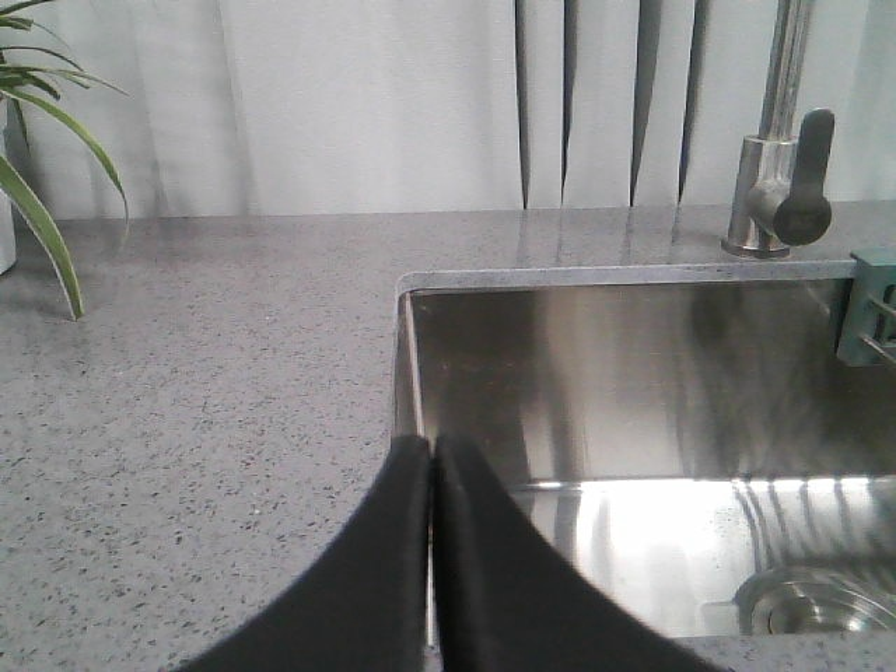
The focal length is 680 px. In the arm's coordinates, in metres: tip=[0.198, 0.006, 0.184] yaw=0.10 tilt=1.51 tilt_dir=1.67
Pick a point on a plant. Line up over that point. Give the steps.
Plant: pixel (41, 209)
Going straight down, the gripper lands: below the image
Offset right in the image: about -0.250 m
Offset up in the image: about 0.347 m
Image right, in the arm's axes = (cos(yaw), sin(yaw)) = (cos(0.10), sin(0.10)) = (0.995, 0.100)
Image up, in the arm's axes = (-sin(yaw), cos(yaw)) = (-0.100, 0.995)
Move = offset right * image right + offset up * image up = -0.250 * (0.995, 0.100) + 0.347 * (-0.100, 0.995) = (-0.283, 0.320) m
Target = tip + move = (0.198, 0.006) + (-0.283, 0.320) = (-0.085, 0.326) m
Length of the move = sqrt((-0.283)^2 + 0.320^2) = 0.427 m
Lined up before the move (within 0.02 m)? 0.427 >= 0.02, so no
